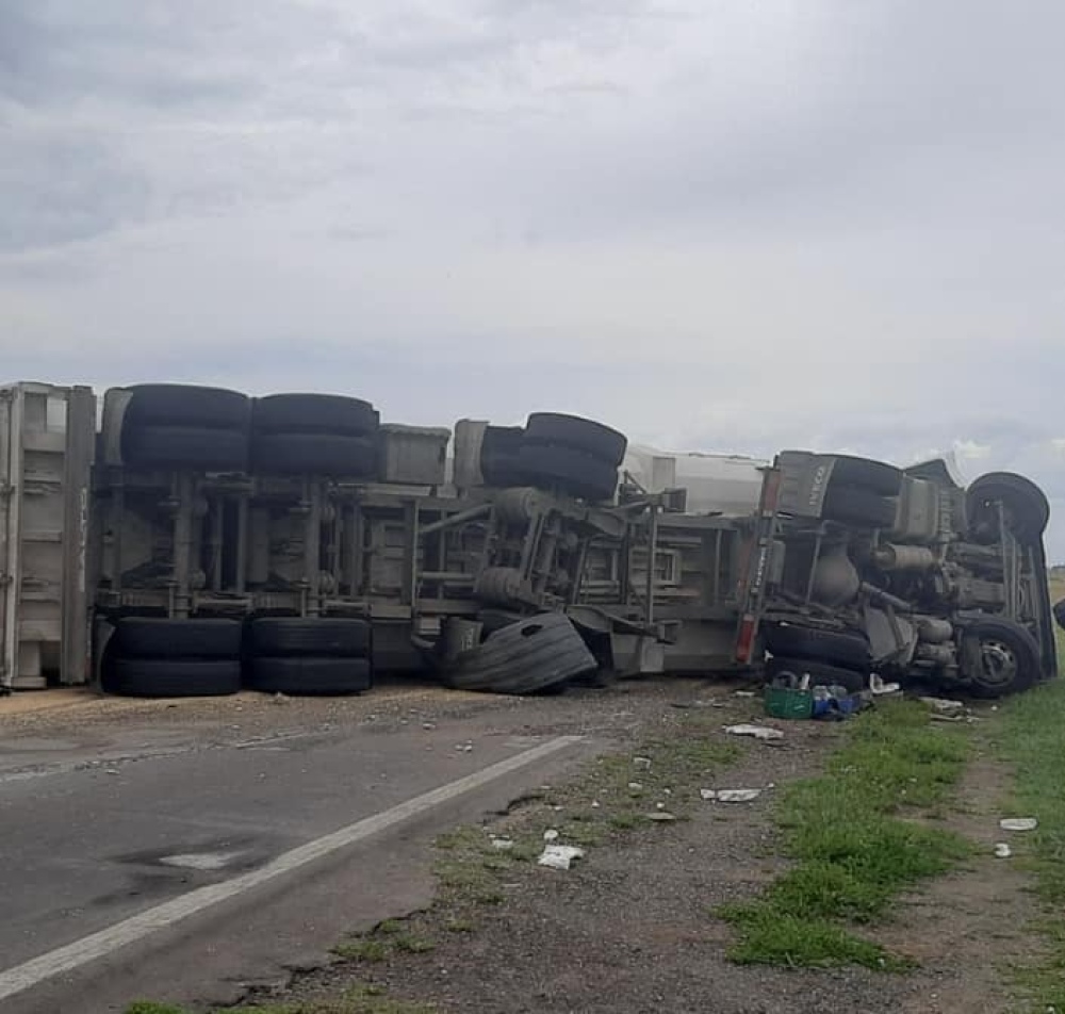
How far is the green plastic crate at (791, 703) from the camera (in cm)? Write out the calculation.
Edge pixels: (763, 702), (813, 705)
Actual size ≈ 41.5 cm
Size in the image = √((813 − 763)² + (705 − 702)²) = 50 px
Focal length ≈ 1560 px
Depth = focal length × actual size / size in the image = 1560 × 41.5 / 50 = 1294.8 cm
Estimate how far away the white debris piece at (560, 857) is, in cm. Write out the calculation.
Edge pixels: (538, 856), (581, 858)
Actual size ≈ 17.3 cm
Size in the image = √((581 − 538)² + (858 − 856)²) = 43 px
Depth = focal length × actual size / size in the image = 1560 × 17.3 / 43 = 627.6 cm
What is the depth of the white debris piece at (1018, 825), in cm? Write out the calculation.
Edge pixels: (998, 824), (1037, 824)
Actual size ≈ 19.1 cm
Size in the image = 1037 − 998 = 39 px
Depth = focal length × actual size / size in the image = 1560 × 19.1 / 39 = 764.0 cm
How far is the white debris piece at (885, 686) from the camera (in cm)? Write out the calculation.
Edge pixels: (868, 685), (900, 685)
Actual size ≈ 31.9 cm
Size in the image = 900 − 868 = 32 px
Depth = focal length × actual size / size in the image = 1560 × 31.9 / 32 = 1555.1 cm
